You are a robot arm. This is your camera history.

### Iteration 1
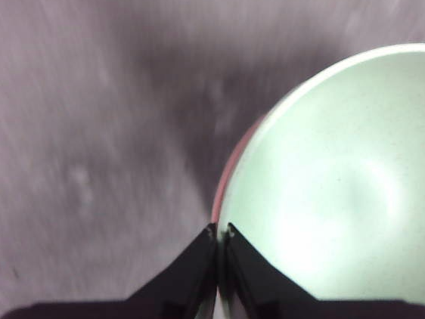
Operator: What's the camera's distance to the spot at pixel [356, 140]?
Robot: Maybe 173 mm.
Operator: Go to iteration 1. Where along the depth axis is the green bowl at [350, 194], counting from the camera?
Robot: Around 182 mm.
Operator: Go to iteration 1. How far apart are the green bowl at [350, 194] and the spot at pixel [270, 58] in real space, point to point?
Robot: About 159 mm.

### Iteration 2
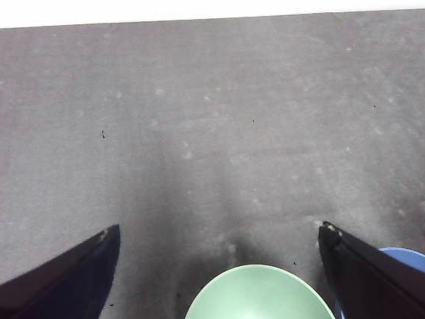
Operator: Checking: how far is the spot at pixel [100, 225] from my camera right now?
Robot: Approximately 440 mm.
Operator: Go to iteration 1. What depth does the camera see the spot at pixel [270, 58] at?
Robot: Maybe 298 mm.
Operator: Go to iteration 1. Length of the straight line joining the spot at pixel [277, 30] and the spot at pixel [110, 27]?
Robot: roughly 145 mm
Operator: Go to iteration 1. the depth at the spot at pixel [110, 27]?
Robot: Approximately 301 mm.
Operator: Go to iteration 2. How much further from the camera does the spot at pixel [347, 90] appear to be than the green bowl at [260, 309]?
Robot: Roughly 273 mm farther from the camera.
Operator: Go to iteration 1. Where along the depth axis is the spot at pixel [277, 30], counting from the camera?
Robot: About 302 mm.
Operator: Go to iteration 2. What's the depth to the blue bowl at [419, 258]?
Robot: Depth: 383 mm.
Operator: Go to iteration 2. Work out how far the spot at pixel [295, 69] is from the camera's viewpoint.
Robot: 668 mm.
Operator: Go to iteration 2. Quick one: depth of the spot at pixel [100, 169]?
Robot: Estimated at 492 mm.
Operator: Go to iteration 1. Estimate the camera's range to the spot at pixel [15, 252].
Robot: The spot at pixel [15, 252] sits about 267 mm away.
